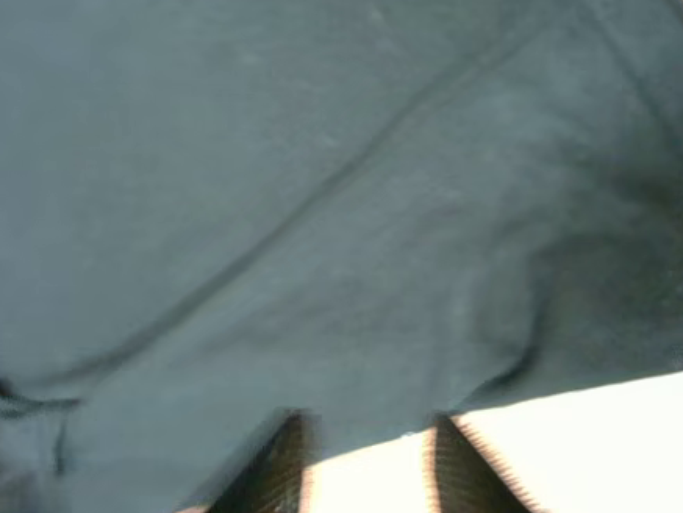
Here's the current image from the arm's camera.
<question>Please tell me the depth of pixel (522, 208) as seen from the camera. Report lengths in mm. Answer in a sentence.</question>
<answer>Looking through the camera, pixel (522, 208) is about 180 mm away.</answer>
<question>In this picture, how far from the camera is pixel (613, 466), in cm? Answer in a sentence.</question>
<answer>In camera coordinates, pixel (613, 466) has a depth of 19.3 cm.</answer>
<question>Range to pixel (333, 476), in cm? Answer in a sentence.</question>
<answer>The distance between the lens and pixel (333, 476) is 27.0 cm.</answer>
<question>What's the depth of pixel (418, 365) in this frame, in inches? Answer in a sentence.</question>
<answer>The range from the camera to pixel (418, 365) is 8.7 in.</answer>
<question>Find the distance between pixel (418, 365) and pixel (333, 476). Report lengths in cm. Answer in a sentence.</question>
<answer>The distance separating pixel (418, 365) and pixel (333, 476) is roughly 9.2 cm.</answer>
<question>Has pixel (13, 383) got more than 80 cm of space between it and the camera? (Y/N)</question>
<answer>N</answer>
